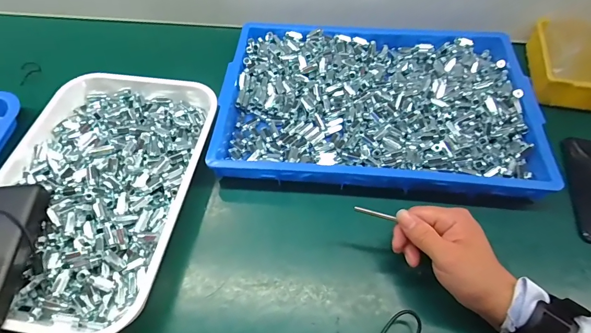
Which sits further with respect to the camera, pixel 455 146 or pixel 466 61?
pixel 466 61

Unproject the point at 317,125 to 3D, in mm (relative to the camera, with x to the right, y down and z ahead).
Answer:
(32, -59, 515)

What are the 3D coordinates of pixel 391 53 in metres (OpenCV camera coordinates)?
(0.156, -0.183, 0.586)

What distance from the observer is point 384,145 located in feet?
1.571

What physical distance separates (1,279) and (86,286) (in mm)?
74

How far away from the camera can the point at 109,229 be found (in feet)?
1.310

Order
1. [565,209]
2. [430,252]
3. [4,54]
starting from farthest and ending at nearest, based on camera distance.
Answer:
[4,54], [565,209], [430,252]

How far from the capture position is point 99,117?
1.606 feet

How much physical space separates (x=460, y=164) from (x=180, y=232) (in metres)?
0.356

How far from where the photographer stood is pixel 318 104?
0.529 metres

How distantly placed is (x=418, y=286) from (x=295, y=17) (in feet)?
1.699

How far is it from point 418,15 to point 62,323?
0.700 metres

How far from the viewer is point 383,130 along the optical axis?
19.18 inches

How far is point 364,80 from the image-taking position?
54.7 centimetres

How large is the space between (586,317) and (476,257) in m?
0.097

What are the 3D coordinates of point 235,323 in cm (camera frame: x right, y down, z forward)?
(-6.4, 16.7, 38.1)

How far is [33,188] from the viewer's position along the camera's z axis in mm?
411

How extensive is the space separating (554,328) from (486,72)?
0.368 meters

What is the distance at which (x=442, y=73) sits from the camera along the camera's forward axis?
546 millimetres

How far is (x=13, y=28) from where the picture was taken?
671mm

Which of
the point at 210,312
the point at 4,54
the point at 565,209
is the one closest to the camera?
the point at 210,312

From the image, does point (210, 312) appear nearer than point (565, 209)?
Yes

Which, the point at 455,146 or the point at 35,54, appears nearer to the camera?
the point at 455,146
